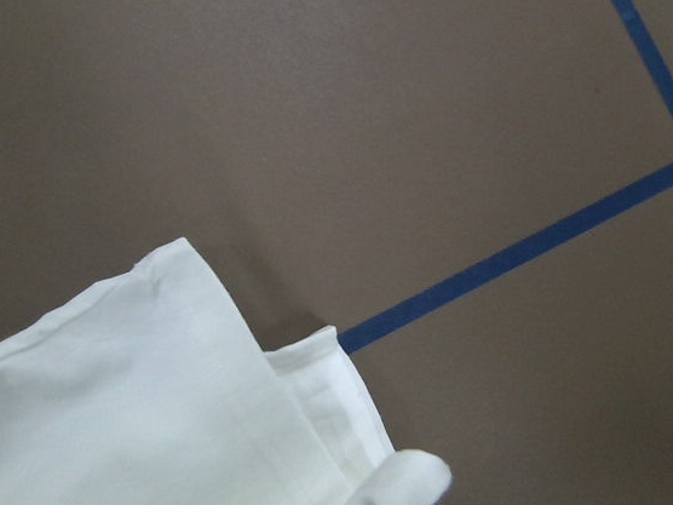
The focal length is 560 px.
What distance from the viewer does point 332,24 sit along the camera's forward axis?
0.26 meters

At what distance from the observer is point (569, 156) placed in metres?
0.26

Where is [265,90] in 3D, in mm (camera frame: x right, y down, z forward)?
(-32, -73, 250)

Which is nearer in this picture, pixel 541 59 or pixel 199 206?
pixel 199 206

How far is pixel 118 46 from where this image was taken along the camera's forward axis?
24.5cm

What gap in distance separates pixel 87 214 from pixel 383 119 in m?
0.14

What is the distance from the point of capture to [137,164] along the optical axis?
0.24 m

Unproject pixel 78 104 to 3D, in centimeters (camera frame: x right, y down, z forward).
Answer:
(-11.1, -6.4, 24.1)

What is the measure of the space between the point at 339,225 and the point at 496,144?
0.08 meters

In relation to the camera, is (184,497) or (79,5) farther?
(79,5)

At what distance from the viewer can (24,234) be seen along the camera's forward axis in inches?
9.16

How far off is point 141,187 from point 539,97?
0.19 metres

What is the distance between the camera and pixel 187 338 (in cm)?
23.3

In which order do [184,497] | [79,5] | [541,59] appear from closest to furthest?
[184,497] < [79,5] < [541,59]

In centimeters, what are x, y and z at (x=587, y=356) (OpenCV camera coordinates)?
(11.3, 4.7, 25.3)

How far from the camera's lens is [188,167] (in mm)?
243

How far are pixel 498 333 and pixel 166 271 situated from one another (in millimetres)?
147

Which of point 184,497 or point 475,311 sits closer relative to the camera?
point 184,497

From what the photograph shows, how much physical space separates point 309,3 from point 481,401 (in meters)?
0.20

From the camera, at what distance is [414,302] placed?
0.25 meters

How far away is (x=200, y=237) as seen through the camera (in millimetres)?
240

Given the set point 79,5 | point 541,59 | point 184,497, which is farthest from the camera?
point 541,59

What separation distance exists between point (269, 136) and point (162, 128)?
46mm
